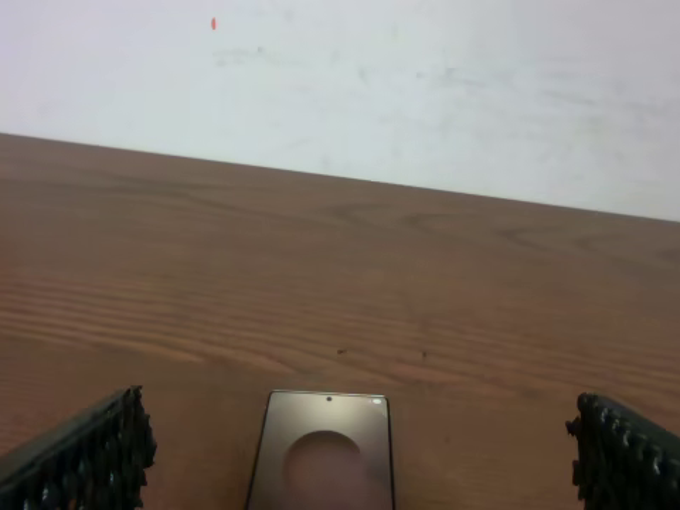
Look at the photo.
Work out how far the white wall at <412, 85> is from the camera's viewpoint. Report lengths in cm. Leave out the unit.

55.4

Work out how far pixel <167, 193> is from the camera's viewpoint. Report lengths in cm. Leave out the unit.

53.5

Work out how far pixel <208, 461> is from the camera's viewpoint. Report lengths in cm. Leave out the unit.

26.2

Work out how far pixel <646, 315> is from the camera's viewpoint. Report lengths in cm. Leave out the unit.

41.5

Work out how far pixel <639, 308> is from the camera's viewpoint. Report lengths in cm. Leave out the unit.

42.5

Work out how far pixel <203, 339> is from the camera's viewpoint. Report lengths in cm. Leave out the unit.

34.3

